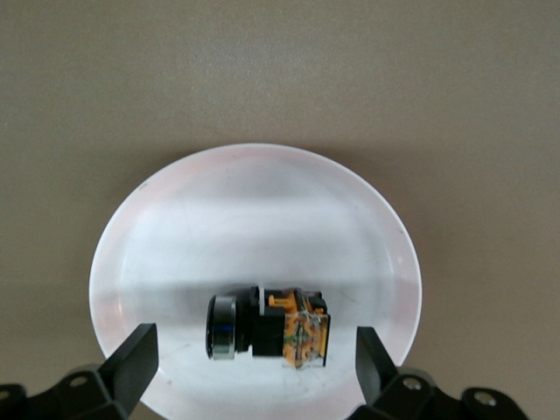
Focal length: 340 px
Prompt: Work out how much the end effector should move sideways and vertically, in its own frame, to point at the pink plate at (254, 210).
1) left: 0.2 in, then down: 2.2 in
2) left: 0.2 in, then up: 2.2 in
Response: 2

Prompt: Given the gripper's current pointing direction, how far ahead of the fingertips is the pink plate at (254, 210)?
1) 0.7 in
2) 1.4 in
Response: 2

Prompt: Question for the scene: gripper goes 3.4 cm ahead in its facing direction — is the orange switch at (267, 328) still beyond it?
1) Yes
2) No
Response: 2

